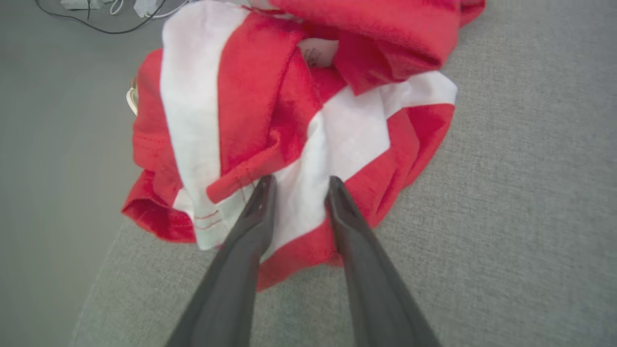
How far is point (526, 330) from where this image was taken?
10.6 centimetres

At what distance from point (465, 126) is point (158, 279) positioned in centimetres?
22.4

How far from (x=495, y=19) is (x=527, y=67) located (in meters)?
0.060

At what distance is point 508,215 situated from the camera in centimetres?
12.6

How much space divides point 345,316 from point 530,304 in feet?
0.302

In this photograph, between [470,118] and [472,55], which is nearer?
[470,118]

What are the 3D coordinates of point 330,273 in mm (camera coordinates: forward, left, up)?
(131, -13, -61)

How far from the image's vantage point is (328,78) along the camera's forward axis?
0.400ft

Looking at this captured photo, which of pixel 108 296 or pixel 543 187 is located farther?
pixel 108 296

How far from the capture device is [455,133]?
0.150 m

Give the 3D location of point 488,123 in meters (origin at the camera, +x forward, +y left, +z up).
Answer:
(0.150, -0.117, 0.027)

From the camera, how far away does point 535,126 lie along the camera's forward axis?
144 mm

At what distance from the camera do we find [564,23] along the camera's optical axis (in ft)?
0.594

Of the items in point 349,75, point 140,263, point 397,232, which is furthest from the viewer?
point 140,263

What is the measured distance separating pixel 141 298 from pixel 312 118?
6.33 inches

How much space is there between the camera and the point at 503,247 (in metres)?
0.121

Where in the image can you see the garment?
(289, 121)

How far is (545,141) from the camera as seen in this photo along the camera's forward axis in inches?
5.46
